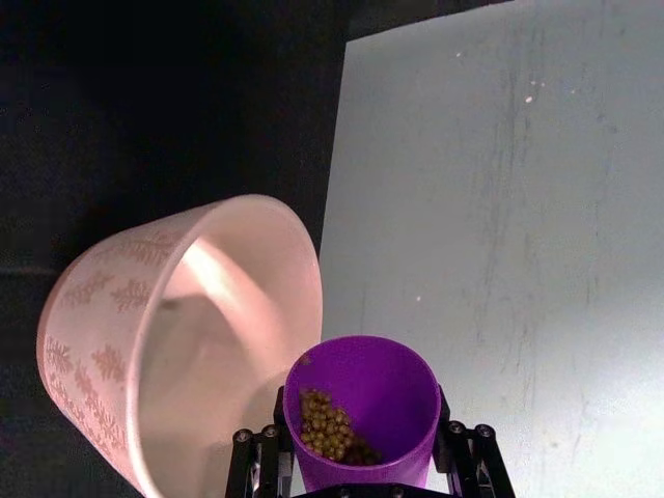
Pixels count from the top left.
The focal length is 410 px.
Estimate the distance from the camera to point (x=281, y=191). [inches] Just the number.
13.0
How far off is point (x=625, y=74) from whoever took this picture, in inches? Just the number.
22.8
what's the real distance point (x=50, y=27) to point (x=637, y=470)
[inches] Just the number.
28.3
How much farther than point (x=109, y=362) is point (x=50, y=27) from the camera, in inches? Just the number.
1.5
What's the camera depth reading for the mung beans near (x=327, y=425), in inches? Just the number.
5.9
How far back from point (x=284, y=148) is point (x=637, y=470) along the optical axis, in inches? Just the number.
7.4
